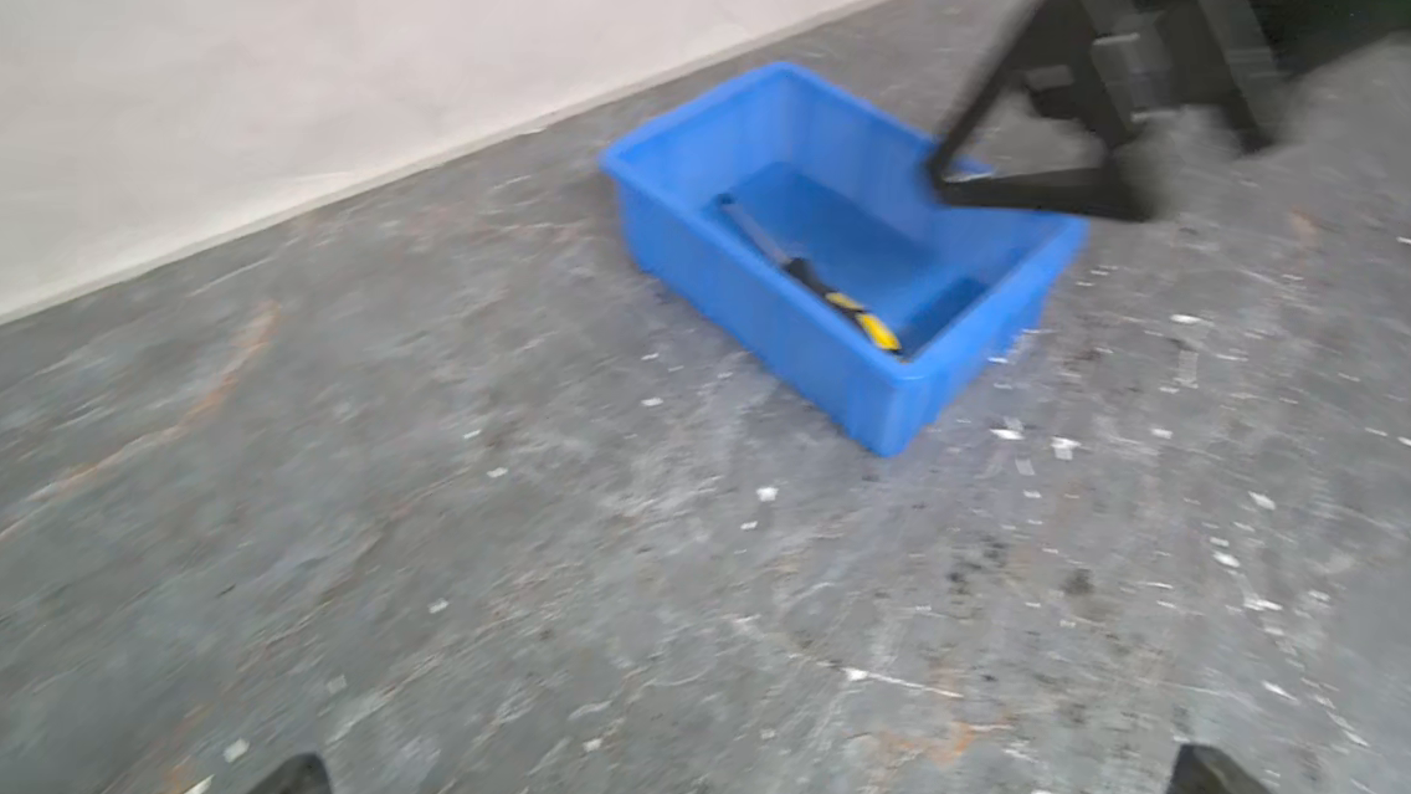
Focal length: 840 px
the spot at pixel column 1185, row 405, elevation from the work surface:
0 cm
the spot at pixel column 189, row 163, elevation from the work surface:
4 cm
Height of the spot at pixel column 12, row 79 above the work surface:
10 cm
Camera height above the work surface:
30 cm
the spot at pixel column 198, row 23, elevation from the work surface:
10 cm
